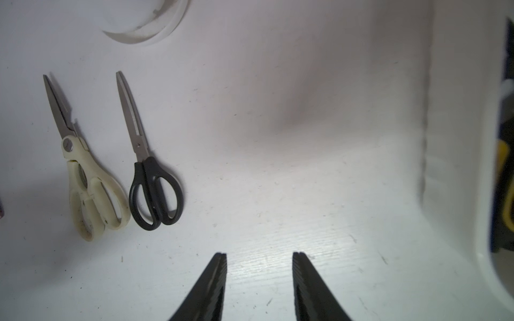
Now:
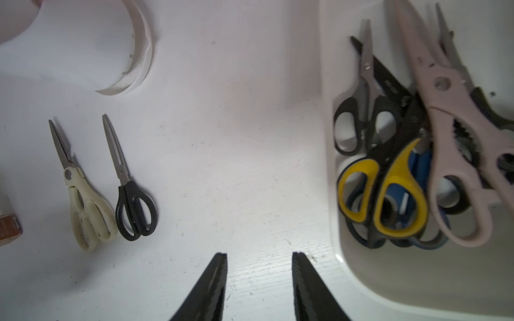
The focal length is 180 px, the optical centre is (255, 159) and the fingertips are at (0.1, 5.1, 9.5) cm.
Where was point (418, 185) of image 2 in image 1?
out of view
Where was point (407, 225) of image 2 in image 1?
out of view
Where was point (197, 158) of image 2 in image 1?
[240, 132]
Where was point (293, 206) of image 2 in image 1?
[365, 196]
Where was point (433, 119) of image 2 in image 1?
out of view
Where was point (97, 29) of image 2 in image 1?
out of view
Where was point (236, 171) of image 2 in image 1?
[292, 150]
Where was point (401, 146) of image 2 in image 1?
out of view
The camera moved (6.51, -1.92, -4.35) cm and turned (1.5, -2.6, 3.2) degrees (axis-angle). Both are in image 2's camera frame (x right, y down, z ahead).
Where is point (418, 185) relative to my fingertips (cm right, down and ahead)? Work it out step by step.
Same point in image 1: out of view, so can't triangulate
Depth by eye: about 14.6 cm
Right of the camera = (x - centre x) * depth / focal length = (418 - 255) * 14.6 / 180 = 13.2 cm
Down from the camera = (y - centre y) * depth / focal length = (185 - 159) * 14.6 / 180 = 2.1 cm
Offset = (right, down, depth) - fingertips = (13.2, 2.1, 14.6) - (0.1, 5.1, 9.5) = (13.1, -3.0, 5.1) cm
Between the fingers? no
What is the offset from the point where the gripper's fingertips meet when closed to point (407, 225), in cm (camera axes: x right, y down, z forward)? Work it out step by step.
Same point in image 1: out of view, so can't triangulate
Depth by eye: about 15.4 cm
Right of the camera: about 13.0 cm
Down from the camera: about 5.2 cm
Offset = (right, down, depth) - fingertips = (13.0, 5.2, 15.4) - (0.1, 5.1, 9.5) = (12.9, 0.1, 5.9) cm
Between the fingers? no
